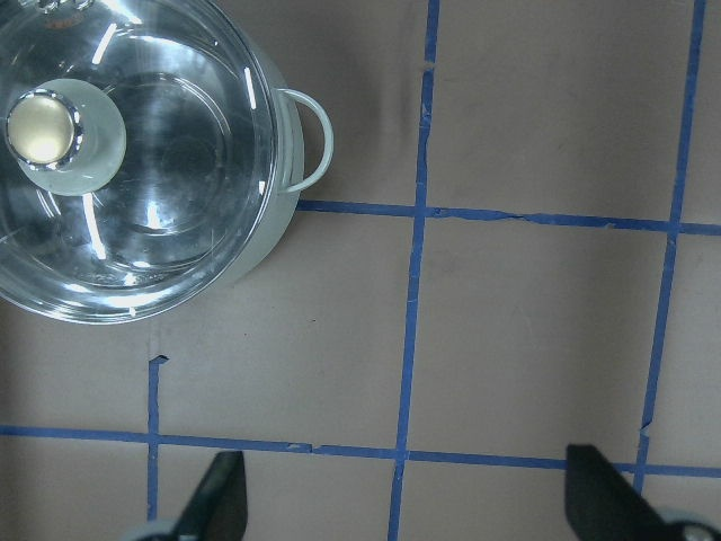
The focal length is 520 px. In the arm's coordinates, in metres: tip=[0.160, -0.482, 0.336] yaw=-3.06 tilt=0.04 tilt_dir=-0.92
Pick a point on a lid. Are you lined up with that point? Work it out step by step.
Lid: at (169, 170)
Spot straight below the gripper: (384, 310)
Offset right in the image ~ -0.155 m
Offset up in the image ~ 0.119 m
Image right, in the arm's axes = (cos(yaw), sin(yaw)) = (cos(-3.06), sin(-3.06)) = (-0.997, -0.082)
Image up, in the arm's axes = (-sin(yaw), cos(yaw)) = (0.082, -0.997)
Move = offset right * image right + offset up * image up = -0.155 * (-0.997, -0.082) + 0.119 * (0.082, -0.997) = (0.164, -0.106) m
New position = tip + move = (0.160, -0.482) + (0.164, -0.106) = (0.324, -0.588) m
Distance to move = sqrt(0.164**2 + (-0.106)**2) = 0.195 m
Lined up (within 0.02 m)? 0.195 >= 0.02, so no
